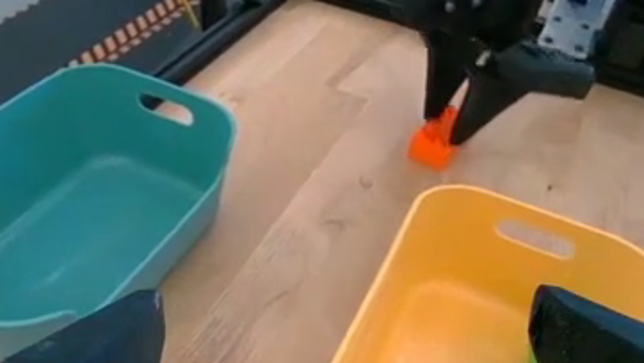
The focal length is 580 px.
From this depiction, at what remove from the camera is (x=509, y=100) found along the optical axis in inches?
17.30

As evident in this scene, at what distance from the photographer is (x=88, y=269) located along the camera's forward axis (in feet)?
1.224

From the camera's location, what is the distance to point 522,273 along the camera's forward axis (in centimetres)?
36.3

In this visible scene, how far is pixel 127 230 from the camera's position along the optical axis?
401 mm

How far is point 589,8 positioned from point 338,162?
0.399 meters

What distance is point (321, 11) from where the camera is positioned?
0.667m

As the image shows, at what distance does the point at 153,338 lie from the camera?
97 millimetres

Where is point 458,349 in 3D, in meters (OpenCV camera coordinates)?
(0.083, 0.104, 0.353)

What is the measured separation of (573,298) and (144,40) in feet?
7.436

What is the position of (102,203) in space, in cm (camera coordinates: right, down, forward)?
(-16.2, 1.6, 41.6)

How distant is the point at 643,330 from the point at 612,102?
0.561 metres

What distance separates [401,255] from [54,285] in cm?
22.2

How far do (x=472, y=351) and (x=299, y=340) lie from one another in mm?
107

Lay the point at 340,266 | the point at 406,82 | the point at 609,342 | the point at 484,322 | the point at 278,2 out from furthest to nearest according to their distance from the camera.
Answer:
the point at 278,2 → the point at 406,82 → the point at 340,266 → the point at 484,322 → the point at 609,342

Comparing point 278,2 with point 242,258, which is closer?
point 242,258

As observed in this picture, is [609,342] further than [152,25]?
No

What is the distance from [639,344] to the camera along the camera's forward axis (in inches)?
3.14

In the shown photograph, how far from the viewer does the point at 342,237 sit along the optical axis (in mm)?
418

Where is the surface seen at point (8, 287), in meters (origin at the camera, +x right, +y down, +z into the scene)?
(-0.202, 0.068, 0.356)

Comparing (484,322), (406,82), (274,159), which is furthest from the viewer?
(406,82)

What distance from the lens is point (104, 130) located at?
1.420 feet

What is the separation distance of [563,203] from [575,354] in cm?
40.3

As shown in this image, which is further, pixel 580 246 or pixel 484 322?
pixel 484 322
